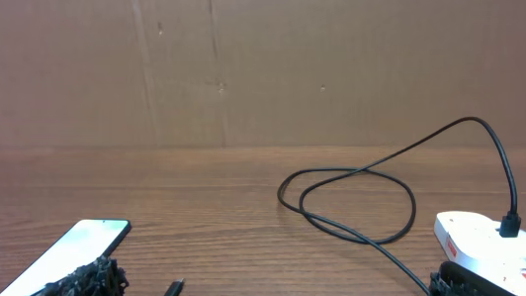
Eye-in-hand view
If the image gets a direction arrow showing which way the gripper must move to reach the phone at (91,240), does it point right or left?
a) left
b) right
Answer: a
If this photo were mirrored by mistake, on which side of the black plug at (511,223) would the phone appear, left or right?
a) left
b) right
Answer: b
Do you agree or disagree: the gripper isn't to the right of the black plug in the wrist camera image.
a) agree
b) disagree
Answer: a
